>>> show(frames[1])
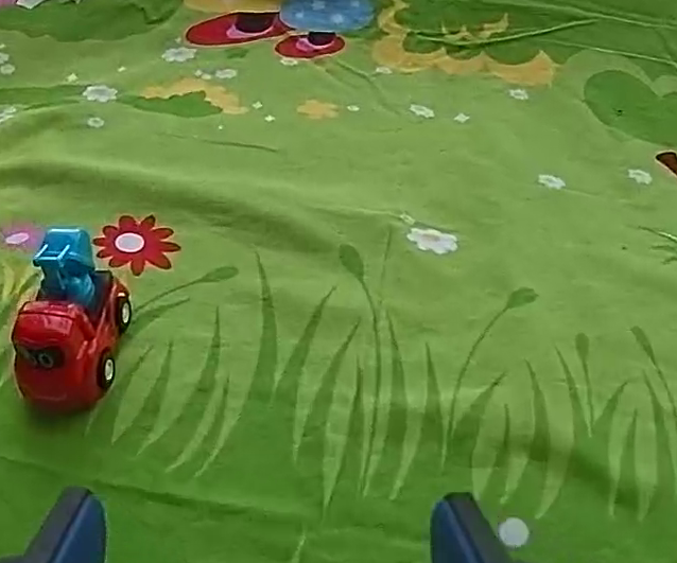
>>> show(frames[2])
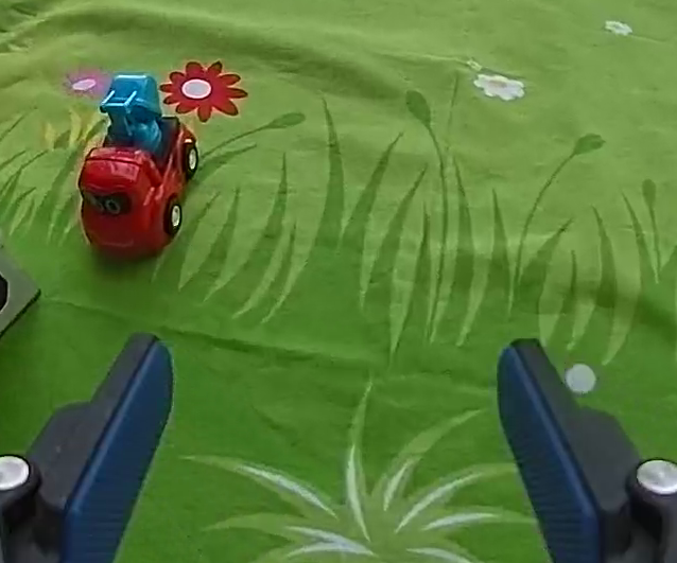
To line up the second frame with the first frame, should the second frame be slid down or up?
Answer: down
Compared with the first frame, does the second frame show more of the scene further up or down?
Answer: down
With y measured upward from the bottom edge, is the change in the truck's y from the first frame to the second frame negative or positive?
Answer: positive
